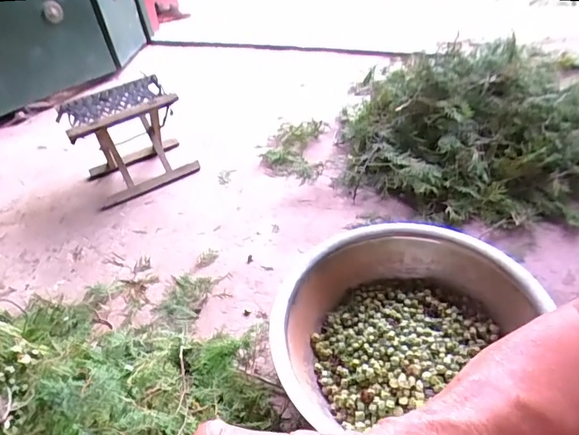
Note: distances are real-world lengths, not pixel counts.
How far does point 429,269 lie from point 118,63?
5.697ft

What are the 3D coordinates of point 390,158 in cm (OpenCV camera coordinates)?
(26.0, -15.3, 110.2)

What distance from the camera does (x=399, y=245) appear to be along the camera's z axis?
2.817ft

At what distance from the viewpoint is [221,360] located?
0.763m

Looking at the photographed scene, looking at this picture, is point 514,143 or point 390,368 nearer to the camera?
point 390,368

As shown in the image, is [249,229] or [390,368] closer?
[390,368]

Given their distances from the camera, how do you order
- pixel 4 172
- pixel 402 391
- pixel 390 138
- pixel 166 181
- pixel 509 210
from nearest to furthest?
pixel 402 391 < pixel 509 210 < pixel 390 138 < pixel 166 181 < pixel 4 172

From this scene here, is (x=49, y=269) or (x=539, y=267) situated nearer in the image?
(x=539, y=267)

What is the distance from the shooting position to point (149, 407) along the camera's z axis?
687 millimetres

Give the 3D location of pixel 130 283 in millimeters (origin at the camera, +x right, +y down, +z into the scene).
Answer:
(-375, 156, 1010)

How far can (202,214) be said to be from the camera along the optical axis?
116.4 cm

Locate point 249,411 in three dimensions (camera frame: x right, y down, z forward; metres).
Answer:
(-0.065, 0.314, 0.694)

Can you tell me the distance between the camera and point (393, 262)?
0.880 meters

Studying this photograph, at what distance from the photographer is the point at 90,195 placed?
1302mm

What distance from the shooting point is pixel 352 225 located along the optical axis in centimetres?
109.0

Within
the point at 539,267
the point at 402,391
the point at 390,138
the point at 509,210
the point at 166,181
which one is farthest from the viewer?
the point at 166,181

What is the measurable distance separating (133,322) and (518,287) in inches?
30.17

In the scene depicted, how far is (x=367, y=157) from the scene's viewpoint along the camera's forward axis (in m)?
1.179

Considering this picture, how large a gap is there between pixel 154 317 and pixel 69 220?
0.501 metres

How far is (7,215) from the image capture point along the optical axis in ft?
4.191

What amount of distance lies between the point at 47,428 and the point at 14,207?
963 mm

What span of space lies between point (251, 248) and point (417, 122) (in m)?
0.580

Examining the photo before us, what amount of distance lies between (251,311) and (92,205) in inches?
25.76
